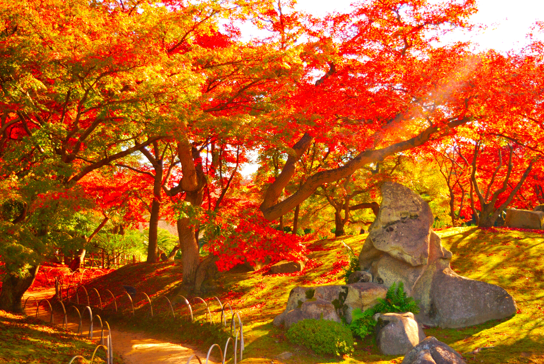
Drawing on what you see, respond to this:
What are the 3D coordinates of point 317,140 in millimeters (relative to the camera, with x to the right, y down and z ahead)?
(1665, -1498, 13375)

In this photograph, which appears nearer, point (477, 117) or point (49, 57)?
point (49, 57)

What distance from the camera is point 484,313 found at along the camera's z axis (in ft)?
28.0

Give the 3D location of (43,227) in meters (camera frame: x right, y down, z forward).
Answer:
(-6.07, 1.21, 9.80)

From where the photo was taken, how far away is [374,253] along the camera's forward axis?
31.7ft

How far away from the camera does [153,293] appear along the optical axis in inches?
500

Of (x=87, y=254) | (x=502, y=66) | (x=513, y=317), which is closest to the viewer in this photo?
(x=513, y=317)

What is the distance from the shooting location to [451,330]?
8484 mm

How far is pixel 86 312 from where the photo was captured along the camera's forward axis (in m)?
13.1

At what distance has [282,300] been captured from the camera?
10.6m

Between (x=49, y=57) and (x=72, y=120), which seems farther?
(x=72, y=120)

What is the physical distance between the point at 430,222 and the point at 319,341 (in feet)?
14.4

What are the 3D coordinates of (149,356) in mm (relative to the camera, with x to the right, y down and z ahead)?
(-2690, 3846, 8133)

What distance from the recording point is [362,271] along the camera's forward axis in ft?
31.2

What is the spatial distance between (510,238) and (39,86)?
1493 centimetres

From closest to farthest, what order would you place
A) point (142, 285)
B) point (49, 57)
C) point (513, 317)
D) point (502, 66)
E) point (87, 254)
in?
1. point (49, 57)
2. point (513, 317)
3. point (502, 66)
4. point (142, 285)
5. point (87, 254)

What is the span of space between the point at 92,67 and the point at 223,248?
5204mm

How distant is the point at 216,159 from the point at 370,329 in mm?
8479

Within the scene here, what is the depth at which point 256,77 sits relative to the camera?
977 cm

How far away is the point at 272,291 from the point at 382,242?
395cm

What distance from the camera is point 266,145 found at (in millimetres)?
11953

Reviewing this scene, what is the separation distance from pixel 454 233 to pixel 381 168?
508cm
